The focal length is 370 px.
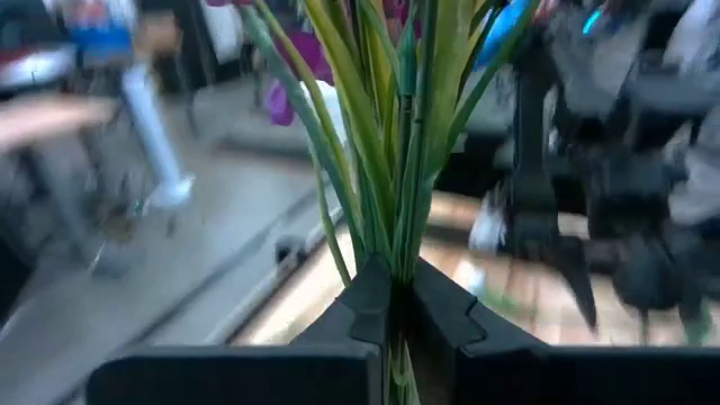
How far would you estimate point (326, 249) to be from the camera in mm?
754

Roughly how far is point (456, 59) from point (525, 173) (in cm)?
57.1

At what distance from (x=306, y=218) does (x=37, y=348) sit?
5.101 feet

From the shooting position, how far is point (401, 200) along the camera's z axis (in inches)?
3.90

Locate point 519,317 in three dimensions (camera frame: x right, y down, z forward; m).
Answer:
(0.247, 0.177, 0.574)

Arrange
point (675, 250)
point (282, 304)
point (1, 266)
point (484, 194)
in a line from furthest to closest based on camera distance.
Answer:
point (1, 266), point (484, 194), point (282, 304), point (675, 250)

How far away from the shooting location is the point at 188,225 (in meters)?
2.599

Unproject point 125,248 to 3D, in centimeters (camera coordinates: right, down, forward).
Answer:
(-159.4, 28.3, 242.2)

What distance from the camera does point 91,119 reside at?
1.880 metres

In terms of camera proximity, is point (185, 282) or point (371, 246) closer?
point (371, 246)

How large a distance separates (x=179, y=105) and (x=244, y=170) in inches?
53.56

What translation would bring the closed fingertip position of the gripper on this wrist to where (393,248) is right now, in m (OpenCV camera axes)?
(-0.002, -0.007, -0.009)

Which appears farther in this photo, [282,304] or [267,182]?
[267,182]

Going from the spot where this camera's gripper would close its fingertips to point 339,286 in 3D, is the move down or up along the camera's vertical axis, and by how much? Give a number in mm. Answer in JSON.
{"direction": "down", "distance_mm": 129}

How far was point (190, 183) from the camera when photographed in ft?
10.413

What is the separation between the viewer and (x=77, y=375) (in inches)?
62.45

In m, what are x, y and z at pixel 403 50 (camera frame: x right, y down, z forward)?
(0.011, -0.041, 0.095)

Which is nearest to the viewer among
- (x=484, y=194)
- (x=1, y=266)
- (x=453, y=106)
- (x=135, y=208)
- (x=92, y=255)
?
(x=453, y=106)

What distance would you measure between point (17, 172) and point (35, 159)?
392 mm

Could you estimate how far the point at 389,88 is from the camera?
0.327 feet

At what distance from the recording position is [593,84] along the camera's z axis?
0.416 meters

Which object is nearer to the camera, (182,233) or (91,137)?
(182,233)

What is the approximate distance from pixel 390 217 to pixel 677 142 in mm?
317

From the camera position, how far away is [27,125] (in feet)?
6.208

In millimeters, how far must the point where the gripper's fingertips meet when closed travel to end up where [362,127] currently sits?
43

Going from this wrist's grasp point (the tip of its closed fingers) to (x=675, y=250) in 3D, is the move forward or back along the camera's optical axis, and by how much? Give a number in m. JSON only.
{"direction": "forward", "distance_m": 0.187}

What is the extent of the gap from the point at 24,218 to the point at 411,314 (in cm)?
319.8
